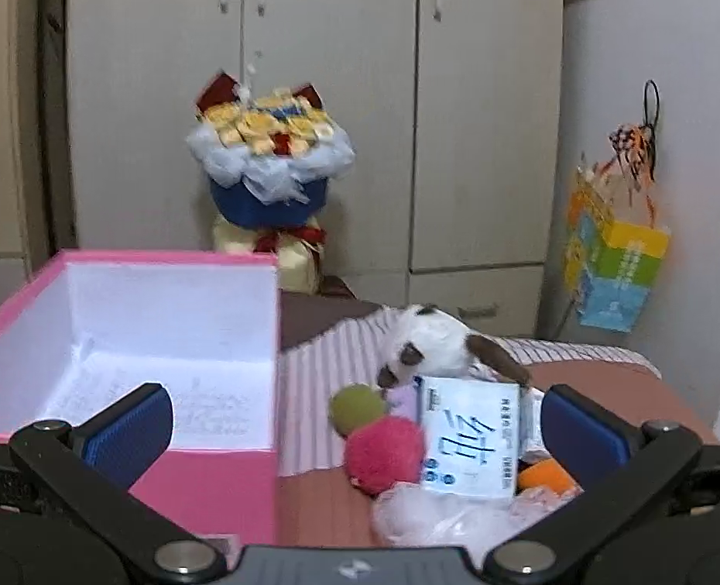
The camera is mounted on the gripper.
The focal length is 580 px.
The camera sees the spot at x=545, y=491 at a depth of 33 centimeters.
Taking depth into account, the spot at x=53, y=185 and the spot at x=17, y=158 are 12 centimeters apart.
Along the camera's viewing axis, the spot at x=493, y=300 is 133 centimeters out.
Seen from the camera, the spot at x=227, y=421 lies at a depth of 44 centimeters.
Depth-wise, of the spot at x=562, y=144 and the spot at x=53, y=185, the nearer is the spot at x=53, y=185.
